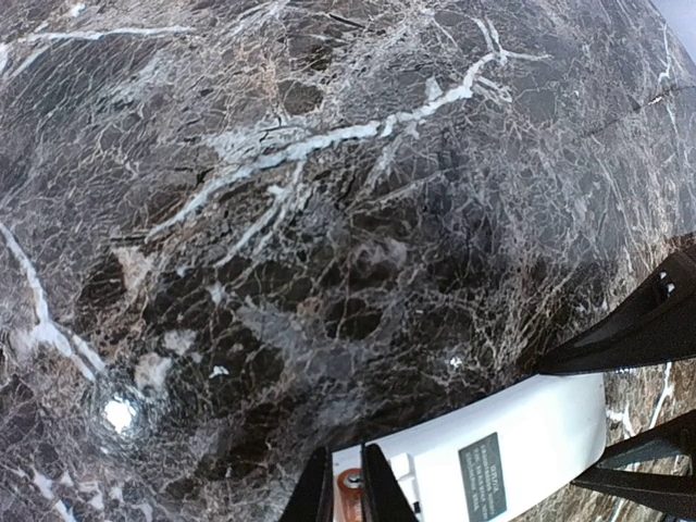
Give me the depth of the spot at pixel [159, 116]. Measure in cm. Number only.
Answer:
11.7
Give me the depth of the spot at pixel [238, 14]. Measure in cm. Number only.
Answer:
13.0
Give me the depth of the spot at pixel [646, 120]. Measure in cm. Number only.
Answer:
20.0
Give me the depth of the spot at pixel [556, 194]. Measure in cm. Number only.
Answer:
15.8
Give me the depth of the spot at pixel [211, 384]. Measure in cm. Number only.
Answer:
11.1
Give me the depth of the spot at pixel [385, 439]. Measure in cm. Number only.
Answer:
11.1
